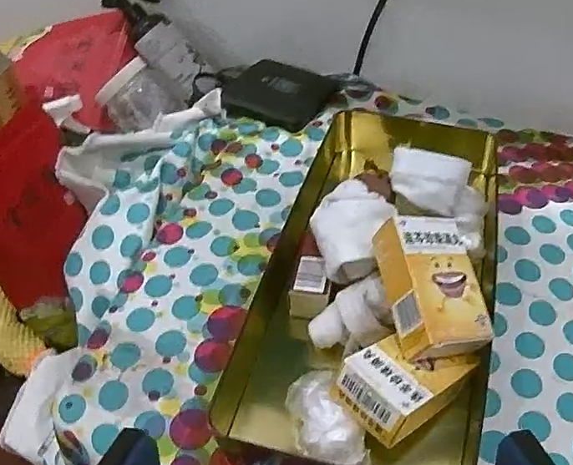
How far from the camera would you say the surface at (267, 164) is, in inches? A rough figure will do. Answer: 20 in, roughly.
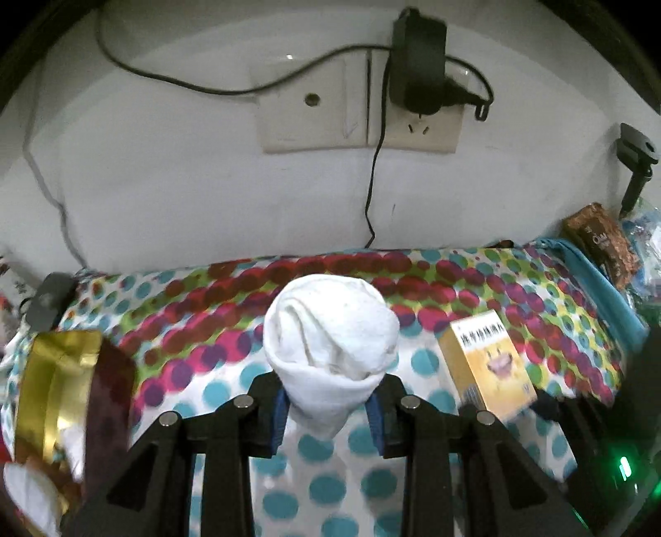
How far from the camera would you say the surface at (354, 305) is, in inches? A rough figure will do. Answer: 3 in, roughly.
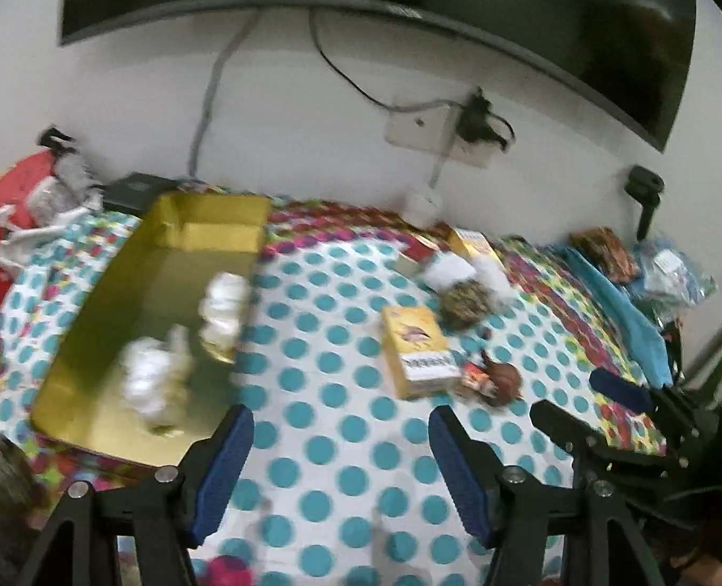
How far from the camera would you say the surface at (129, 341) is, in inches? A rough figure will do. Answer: 10 in, roughly.
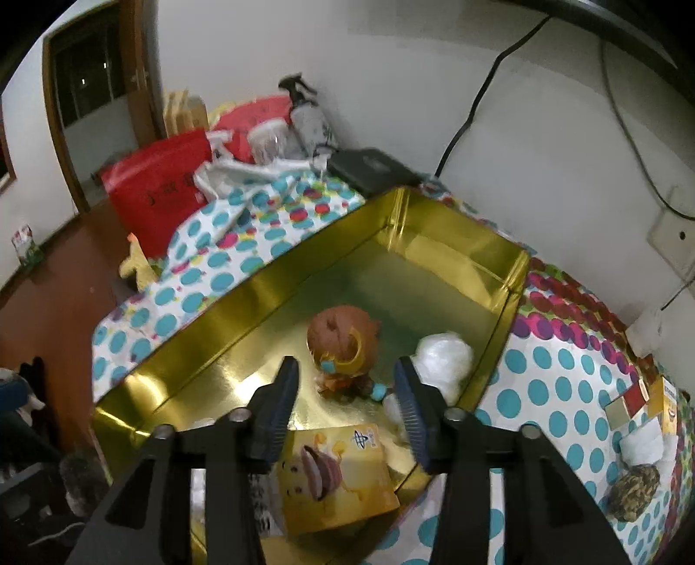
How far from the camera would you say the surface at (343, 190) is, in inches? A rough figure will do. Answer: 13 in, roughly.
